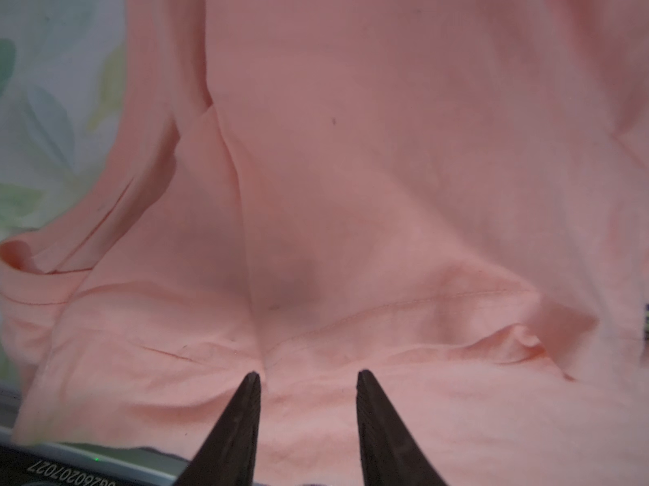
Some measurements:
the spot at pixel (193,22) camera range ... 109 mm
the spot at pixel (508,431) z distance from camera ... 158 mm
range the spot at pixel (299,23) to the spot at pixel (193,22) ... 44 mm
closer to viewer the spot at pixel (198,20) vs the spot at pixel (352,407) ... the spot at pixel (198,20)
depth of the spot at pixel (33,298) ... 119 mm
